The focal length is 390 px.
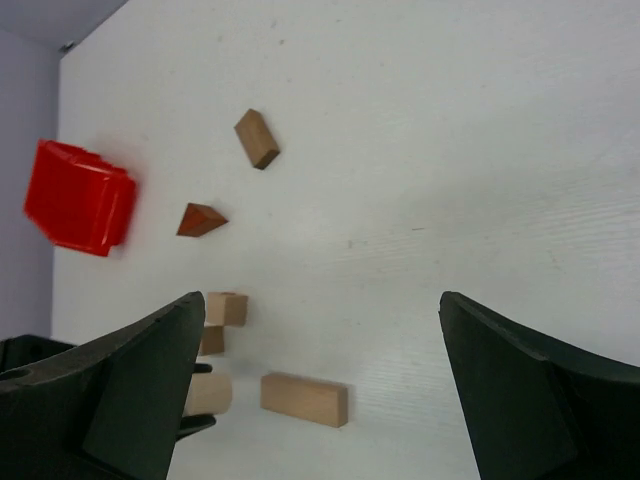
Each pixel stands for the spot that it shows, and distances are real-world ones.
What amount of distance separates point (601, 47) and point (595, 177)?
0.081 m

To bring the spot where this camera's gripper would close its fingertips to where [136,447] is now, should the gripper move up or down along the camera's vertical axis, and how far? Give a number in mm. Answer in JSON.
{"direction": "down", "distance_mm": 33}

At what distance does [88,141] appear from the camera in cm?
66.7

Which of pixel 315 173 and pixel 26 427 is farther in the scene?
pixel 315 173

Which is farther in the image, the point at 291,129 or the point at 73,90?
the point at 73,90

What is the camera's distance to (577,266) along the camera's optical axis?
238 mm

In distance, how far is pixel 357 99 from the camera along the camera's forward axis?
0.344 meters

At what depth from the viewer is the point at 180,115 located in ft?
1.656

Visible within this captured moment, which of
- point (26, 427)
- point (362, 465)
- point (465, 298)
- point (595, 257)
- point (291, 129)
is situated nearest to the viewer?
point (26, 427)

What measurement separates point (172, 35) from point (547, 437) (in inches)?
24.19

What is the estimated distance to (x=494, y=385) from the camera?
103 millimetres

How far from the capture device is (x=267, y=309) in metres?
0.389

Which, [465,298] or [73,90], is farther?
[73,90]

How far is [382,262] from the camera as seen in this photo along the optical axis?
318 millimetres

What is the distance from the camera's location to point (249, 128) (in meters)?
0.401

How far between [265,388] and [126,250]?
0.331m

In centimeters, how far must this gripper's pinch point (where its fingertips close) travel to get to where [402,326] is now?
17.1

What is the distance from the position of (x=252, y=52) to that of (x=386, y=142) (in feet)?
0.699

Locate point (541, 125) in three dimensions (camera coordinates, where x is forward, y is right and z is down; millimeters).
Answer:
(256, 140, -79)

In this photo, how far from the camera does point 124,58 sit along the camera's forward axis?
61.0 cm

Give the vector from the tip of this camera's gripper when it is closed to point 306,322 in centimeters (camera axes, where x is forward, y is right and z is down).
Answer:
(21.0, -1.8, 5.2)

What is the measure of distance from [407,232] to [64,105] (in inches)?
30.11

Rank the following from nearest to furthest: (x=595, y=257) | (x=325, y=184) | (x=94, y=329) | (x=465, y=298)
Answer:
(x=465, y=298) < (x=595, y=257) < (x=325, y=184) < (x=94, y=329)

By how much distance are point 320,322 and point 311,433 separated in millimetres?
98

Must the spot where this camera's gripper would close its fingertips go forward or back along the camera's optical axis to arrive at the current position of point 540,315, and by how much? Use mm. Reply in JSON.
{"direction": "forward", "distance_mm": 99}

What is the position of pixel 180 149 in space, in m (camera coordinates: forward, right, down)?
(0.499, -0.188, -0.123)

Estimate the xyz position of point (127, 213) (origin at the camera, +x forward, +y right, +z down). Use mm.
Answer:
(557, -286, -47)
